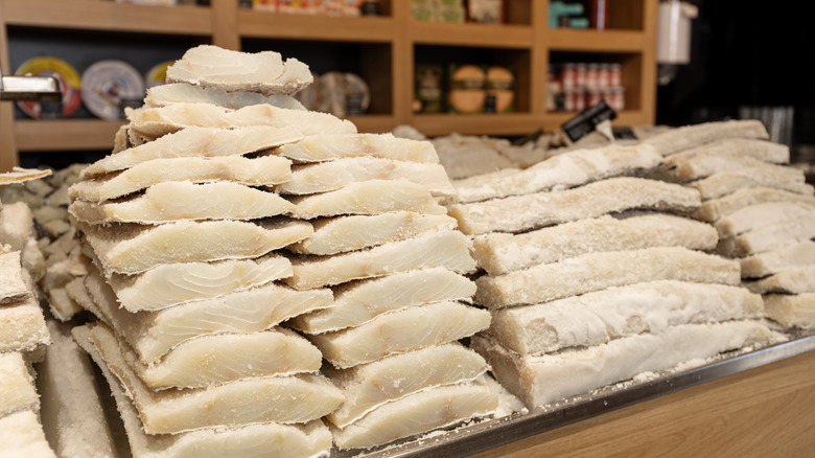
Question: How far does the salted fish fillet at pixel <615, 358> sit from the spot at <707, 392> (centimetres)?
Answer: Approximately 12.0 centimetres.

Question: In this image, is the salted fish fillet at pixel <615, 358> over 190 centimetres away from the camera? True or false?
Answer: False.

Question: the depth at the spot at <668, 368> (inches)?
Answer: 34.7 inches or so.

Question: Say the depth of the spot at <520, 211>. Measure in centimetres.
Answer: The depth is 88.5 centimetres.

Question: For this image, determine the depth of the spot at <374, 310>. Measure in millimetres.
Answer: The spot at <374, 310> sits about 744 millimetres away.

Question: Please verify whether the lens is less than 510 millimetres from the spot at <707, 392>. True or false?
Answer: False.

